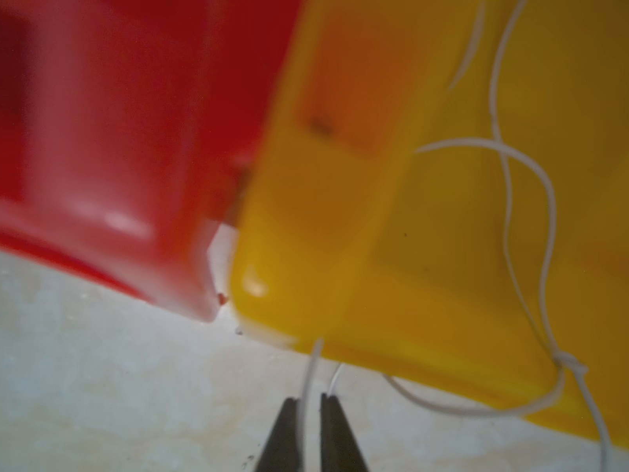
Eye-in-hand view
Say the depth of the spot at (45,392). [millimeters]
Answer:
Approximately 119 mm
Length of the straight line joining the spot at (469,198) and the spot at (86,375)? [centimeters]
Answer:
Approximately 17.9 cm
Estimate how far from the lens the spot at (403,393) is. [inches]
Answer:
Approximately 4.9 in
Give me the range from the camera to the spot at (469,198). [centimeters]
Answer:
Approximately 9.9 cm
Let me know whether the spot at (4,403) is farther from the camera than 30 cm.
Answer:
No
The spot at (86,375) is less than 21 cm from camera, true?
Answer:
Yes
